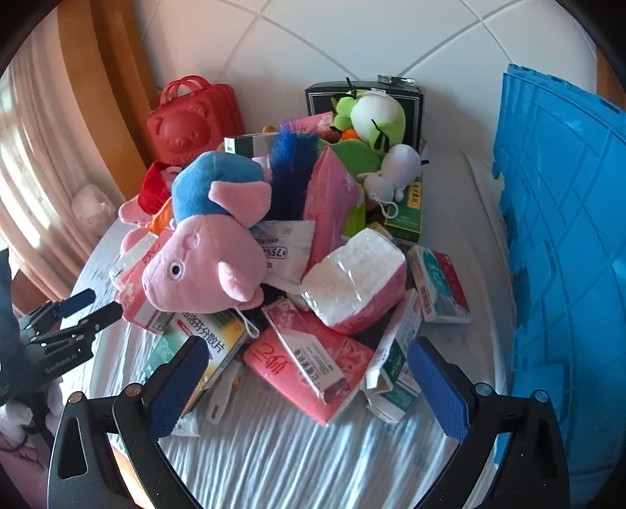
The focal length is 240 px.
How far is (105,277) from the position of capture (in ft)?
1.31

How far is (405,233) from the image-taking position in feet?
0.98

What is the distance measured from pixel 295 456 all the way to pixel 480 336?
0.25 metres

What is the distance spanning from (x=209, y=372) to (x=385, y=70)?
70.6cm

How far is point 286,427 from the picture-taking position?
21.2cm

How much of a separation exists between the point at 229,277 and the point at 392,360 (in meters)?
0.15

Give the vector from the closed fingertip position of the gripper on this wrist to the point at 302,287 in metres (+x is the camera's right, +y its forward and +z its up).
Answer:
(-0.006, 0.064, 0.020)

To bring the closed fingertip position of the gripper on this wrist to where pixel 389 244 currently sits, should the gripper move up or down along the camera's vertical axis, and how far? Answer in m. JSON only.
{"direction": "up", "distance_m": 0.054}

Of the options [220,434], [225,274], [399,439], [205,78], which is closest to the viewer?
[225,274]

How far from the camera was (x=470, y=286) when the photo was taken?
0.27m

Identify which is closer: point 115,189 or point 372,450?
point 372,450

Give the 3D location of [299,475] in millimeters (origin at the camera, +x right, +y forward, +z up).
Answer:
(-10, 176, -210)

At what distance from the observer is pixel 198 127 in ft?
1.70

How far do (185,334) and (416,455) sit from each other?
273 millimetres

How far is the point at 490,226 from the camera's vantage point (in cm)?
33.8

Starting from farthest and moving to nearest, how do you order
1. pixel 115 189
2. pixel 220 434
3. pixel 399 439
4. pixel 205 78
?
pixel 115 189 → pixel 205 78 → pixel 220 434 → pixel 399 439

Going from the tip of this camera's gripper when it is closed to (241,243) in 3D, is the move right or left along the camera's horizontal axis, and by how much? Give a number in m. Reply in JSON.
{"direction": "left", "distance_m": 0.056}

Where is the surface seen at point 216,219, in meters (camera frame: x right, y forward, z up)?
(-0.076, 0.187, 0.040)

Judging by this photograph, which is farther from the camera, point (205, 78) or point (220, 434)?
point (205, 78)

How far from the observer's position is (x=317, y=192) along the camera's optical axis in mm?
248

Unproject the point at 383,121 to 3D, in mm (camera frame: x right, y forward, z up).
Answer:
(114, 310, 224)

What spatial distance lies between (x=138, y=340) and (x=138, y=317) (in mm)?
144

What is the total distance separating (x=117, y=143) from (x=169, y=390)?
39.03 inches

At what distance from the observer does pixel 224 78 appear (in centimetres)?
52.4

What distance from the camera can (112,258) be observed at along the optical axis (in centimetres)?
43.9

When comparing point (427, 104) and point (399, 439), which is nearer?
point (399, 439)

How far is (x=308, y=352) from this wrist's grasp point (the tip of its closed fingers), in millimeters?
78
